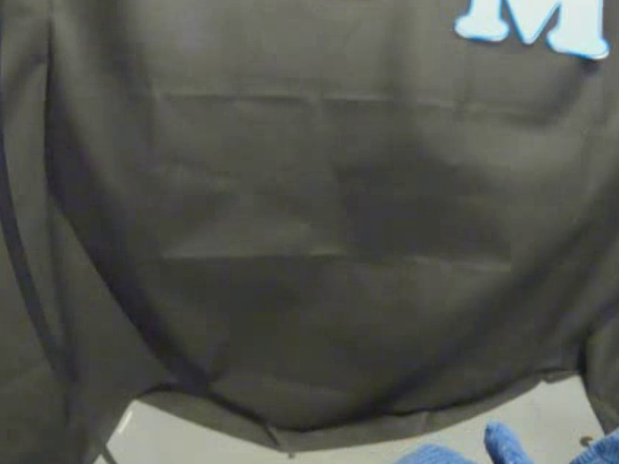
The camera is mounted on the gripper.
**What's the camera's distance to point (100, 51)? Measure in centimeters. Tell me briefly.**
Point (100, 51) lies at roughly 85.5 cm from the camera.

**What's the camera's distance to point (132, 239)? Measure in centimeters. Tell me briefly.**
Point (132, 239) lies at roughly 98.8 cm from the camera.

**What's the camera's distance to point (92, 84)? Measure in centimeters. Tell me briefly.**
Point (92, 84) lies at roughly 87.4 cm from the camera.

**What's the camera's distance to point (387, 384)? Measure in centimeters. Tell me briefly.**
Point (387, 384) lies at roughly 111.8 cm from the camera.

